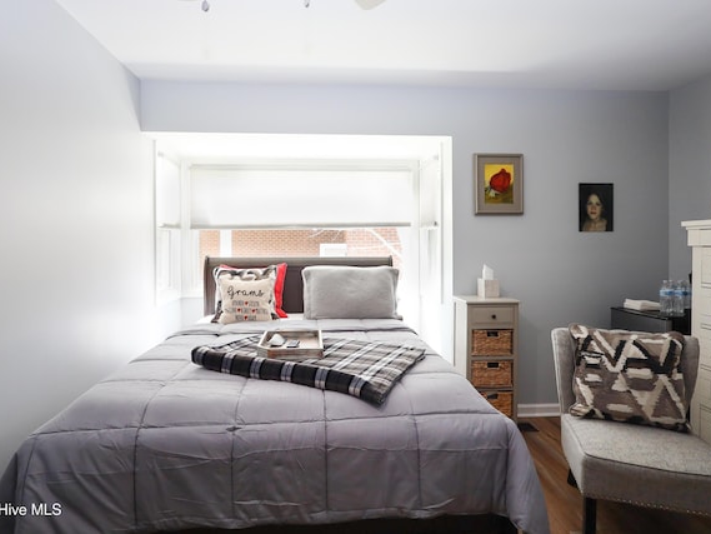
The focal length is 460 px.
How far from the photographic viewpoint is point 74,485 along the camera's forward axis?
1.52 m

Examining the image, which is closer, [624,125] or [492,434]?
[492,434]

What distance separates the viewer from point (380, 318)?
344 centimetres

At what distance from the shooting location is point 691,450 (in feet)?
6.10

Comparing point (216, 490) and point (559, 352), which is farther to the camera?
point (559, 352)

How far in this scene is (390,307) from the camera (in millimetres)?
3490

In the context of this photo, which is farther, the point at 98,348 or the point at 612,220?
the point at 612,220

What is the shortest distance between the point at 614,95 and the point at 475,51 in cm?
141

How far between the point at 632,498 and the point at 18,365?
8.63 ft

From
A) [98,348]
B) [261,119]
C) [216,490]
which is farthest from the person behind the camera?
[261,119]

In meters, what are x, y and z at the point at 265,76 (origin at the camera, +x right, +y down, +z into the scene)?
(-0.64, -1.34, 3.27)

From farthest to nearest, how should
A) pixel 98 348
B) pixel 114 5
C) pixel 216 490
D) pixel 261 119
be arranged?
pixel 261 119 → pixel 98 348 → pixel 114 5 → pixel 216 490

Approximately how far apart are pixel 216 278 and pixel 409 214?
1901mm

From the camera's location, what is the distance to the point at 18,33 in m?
2.03

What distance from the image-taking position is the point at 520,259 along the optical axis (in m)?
3.57

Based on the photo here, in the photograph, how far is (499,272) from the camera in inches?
140

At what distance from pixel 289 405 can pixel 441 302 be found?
230 cm

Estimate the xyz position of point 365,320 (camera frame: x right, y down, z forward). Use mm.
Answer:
(71, 390, 3359)

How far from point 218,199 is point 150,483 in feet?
10.2

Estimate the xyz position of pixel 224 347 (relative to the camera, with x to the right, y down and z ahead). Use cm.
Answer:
(-65, 40, 229)

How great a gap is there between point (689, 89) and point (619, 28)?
127 centimetres

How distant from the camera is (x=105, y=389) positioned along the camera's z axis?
1.82 m

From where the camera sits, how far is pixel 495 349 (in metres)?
3.21
